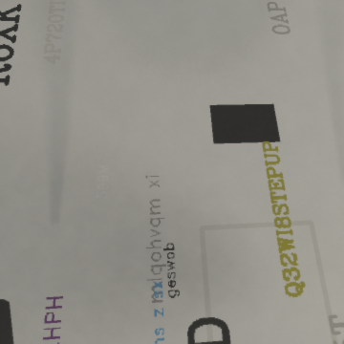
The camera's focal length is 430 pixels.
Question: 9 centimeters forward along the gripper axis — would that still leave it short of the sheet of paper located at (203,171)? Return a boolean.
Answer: False

